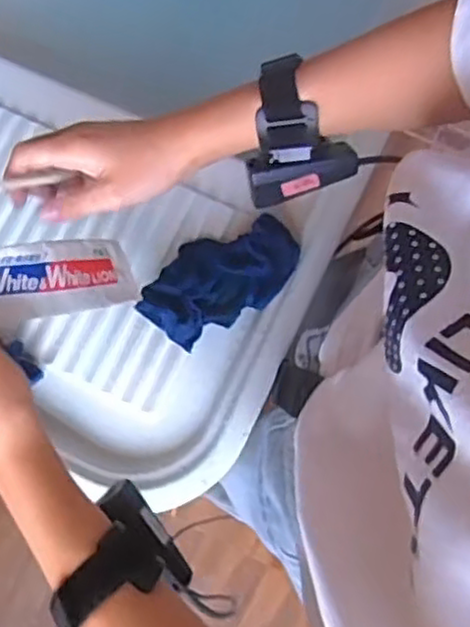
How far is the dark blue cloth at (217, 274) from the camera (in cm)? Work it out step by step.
Endpoints: (141, 316), (291, 232)
Real span: about 14.4 cm
Span in the image = sqrt((291 - 141)^2 + (316 - 232)^2) = 172 px
Focal length: about 710 px
Distance from the camera = focal length * real span / span in the image = 710 * 14.4 / 172 = 59.4 cm
